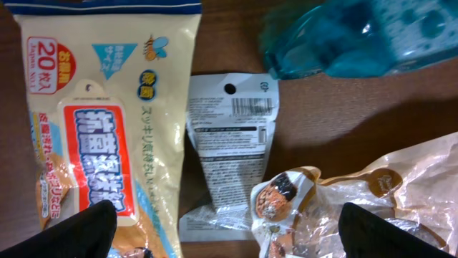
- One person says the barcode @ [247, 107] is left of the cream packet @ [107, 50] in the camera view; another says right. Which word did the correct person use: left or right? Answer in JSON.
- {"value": "right"}
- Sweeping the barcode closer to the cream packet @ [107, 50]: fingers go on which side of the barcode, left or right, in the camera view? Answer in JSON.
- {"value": "right"}
